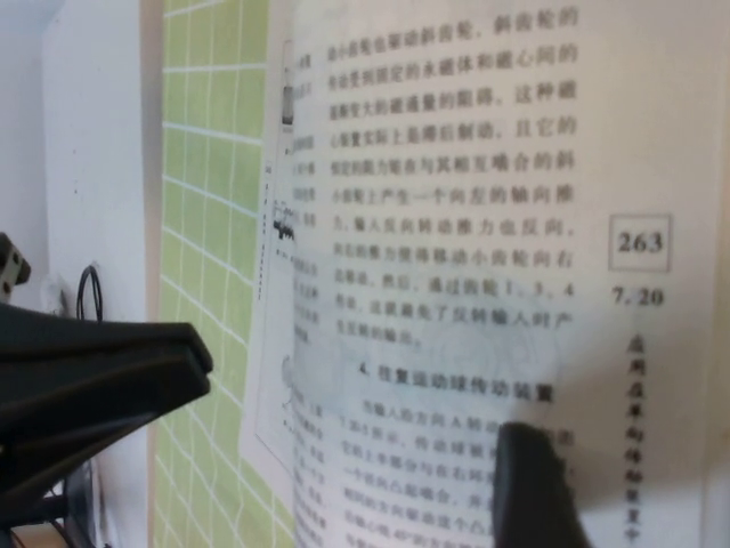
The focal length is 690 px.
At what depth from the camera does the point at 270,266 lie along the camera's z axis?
336 millimetres

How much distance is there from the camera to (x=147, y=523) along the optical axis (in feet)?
2.033

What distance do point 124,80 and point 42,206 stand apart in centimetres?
47.4

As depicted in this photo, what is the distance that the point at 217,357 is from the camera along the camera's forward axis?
0.415 metres

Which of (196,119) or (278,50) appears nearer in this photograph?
(278,50)

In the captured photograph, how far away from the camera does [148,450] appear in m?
0.603

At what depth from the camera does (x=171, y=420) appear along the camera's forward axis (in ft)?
1.720

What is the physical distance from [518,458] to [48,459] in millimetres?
158

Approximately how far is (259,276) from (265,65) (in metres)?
0.102

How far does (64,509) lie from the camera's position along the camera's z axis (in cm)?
89.9

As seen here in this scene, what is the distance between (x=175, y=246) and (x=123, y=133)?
0.693 feet

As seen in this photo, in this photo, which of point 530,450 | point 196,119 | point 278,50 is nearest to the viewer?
point 530,450

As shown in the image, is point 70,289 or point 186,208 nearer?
point 186,208

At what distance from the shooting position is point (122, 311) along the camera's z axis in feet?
2.210

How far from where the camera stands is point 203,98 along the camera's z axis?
1.339 feet

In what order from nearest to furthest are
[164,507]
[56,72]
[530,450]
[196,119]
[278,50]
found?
[530,450]
[278,50]
[196,119]
[164,507]
[56,72]

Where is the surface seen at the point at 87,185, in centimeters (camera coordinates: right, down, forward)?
(-30.7, -11.5, 77.6)

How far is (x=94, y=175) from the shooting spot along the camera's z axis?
751 mm

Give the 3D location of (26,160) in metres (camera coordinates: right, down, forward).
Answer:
(-0.475, -0.182, 0.985)

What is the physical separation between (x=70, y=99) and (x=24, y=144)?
0.204m

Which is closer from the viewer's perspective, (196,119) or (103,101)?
(196,119)

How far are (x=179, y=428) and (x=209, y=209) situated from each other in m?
0.184

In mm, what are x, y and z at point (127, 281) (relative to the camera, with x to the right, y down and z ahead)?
(-222, -7, 652)
